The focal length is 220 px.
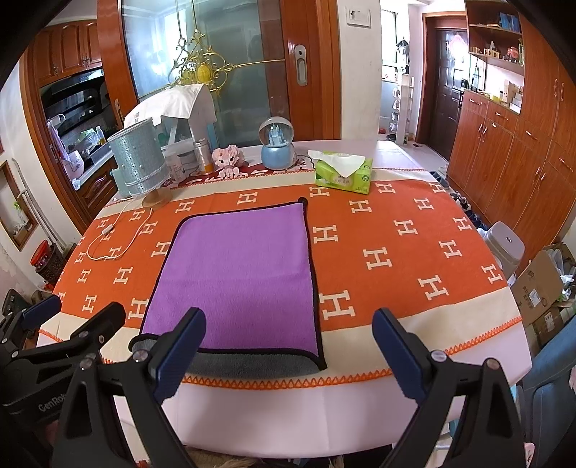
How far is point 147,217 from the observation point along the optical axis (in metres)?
0.52

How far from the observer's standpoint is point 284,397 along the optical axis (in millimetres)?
230

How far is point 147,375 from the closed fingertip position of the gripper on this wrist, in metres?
0.09

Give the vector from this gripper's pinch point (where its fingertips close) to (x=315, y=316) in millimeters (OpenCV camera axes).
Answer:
(37, 62, 172)

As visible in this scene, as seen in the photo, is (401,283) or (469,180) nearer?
(401,283)

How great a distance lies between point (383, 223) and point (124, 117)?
1.06 metres

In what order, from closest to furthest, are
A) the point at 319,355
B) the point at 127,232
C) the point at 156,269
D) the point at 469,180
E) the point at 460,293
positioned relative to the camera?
the point at 319,355
the point at 460,293
the point at 156,269
the point at 127,232
the point at 469,180

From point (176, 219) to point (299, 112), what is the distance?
1.902 ft

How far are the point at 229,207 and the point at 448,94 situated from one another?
320.9cm

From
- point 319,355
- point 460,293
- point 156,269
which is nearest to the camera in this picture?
point 319,355

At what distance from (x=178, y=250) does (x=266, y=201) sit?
0.746 ft

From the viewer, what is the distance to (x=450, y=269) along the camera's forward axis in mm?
328

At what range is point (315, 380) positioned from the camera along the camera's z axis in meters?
0.24

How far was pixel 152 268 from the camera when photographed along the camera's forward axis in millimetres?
391

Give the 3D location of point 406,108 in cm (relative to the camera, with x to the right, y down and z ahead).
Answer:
(160.8, -190.8, 224.6)

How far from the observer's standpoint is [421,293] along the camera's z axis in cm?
30.7

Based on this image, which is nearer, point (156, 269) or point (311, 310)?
point (311, 310)

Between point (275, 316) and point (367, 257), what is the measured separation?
186 mm

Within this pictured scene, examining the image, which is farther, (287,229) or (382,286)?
(287,229)

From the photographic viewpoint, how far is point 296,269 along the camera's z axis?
1.178 feet

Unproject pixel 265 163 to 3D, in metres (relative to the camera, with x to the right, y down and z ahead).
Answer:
(-0.069, -0.245, 0.608)

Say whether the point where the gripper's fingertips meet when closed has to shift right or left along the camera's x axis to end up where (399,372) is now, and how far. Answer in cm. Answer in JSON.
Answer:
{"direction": "right", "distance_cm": 5.0}

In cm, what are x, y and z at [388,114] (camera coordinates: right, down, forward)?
(148.9, -199.4, 260.5)

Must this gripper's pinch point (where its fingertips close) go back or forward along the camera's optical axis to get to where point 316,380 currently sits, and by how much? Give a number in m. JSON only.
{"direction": "forward", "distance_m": 0.113}

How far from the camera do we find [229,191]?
555 millimetres

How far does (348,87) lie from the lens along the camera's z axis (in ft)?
2.02

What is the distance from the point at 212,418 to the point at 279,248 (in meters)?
0.30
